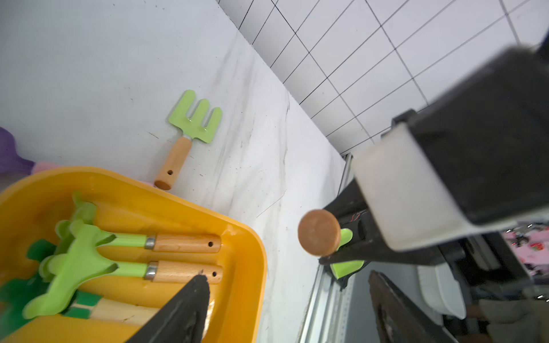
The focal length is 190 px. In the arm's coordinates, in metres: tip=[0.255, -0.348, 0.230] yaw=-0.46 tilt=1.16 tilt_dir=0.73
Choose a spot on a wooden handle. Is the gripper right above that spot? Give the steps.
Wooden handle: at (168, 243)
Spot straight below the gripper: (170, 289)
Offset right in the picture ~ -0.019 m
Offset up in the picture ~ 0.044 m
Picture right, in the arm's axes = (cos(yaw), sin(yaw)) = (cos(-0.46), sin(-0.46)) = (0.896, -0.444)
Picture up, in the arm's axes = (-sin(yaw), cos(yaw)) = (0.444, 0.896)
Move = offset right * picture right + offset up * picture up = -0.019 * (0.896, -0.444) + 0.044 * (0.444, 0.896) = (0.003, 0.048) m
New position = tip + move = (0.255, -0.348) + (0.003, 0.048) = (0.258, -0.300) m
Distance to move = sqrt(0.003**2 + 0.048**2) = 0.048 m
Lined up (within 0.02 m)? 0.048 >= 0.02, so no
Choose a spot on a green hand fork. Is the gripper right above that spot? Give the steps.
Green hand fork: at (191, 126)
Spot straight below the gripper: (170, 289)
Offset right in the picture ~ -0.031 m (measured parallel to the ground, though from here the point appears right of the landing spot)
Offset up in the picture ~ 0.222 m
Picture right, in the arm's axes = (cos(yaw), sin(yaw)) = (cos(-0.46), sin(-0.46)) = (0.896, -0.444)
Picture up, in the arm's axes = (-sin(yaw), cos(yaw)) = (0.444, 0.896)
Move = offset right * picture right + offset up * picture up = -0.031 * (0.896, -0.444) + 0.222 * (0.444, 0.896) = (0.071, 0.213) m
New position = tip + move = (0.255, -0.348) + (0.071, 0.213) = (0.326, -0.135) m
Distance to move = sqrt(0.071**2 + 0.213**2) = 0.225 m
Lined up (within 0.02 m)? 0.225 >= 0.02, so no
